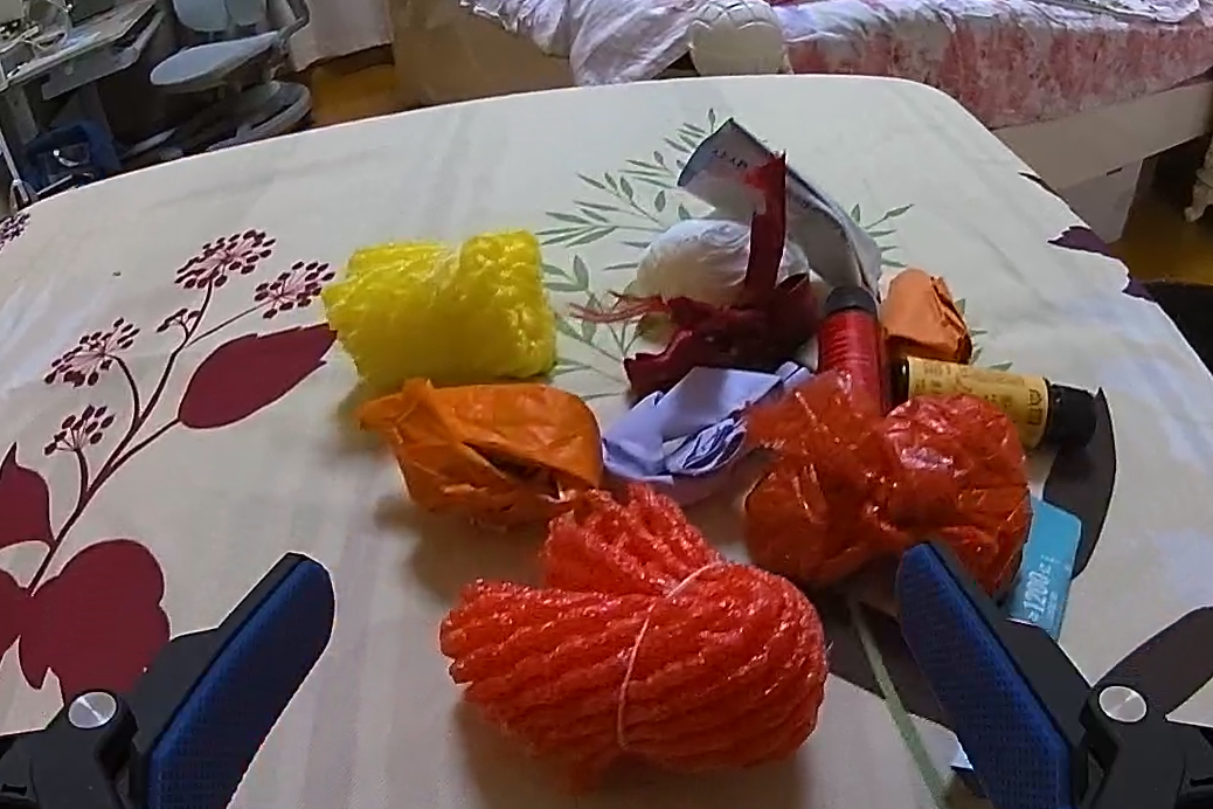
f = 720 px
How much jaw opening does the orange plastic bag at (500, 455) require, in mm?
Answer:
About 35 millimeters, judging by the image.
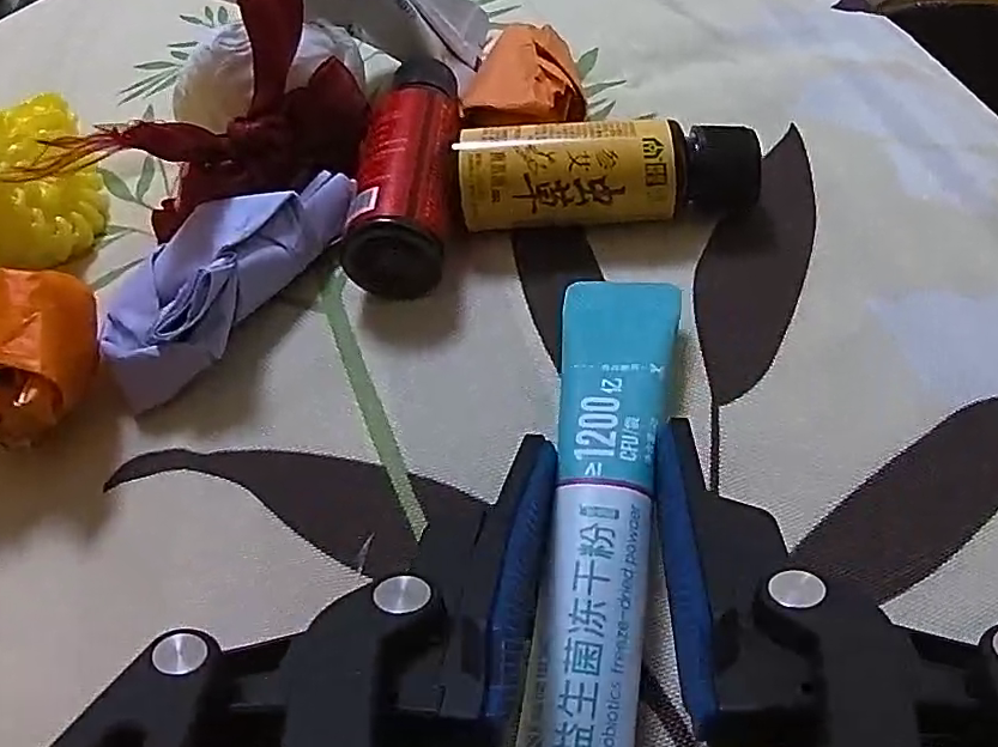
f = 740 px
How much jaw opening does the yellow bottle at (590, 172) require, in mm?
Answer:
About 23 millimeters, judging by the image.
